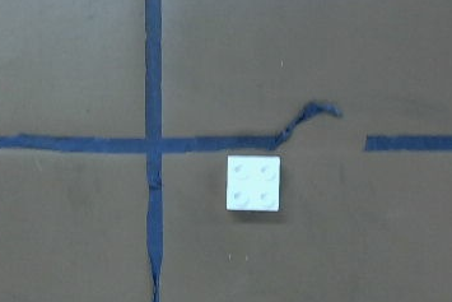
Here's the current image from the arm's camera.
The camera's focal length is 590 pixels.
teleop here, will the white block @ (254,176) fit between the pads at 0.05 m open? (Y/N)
Y.
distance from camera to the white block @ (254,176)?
0.355 m.
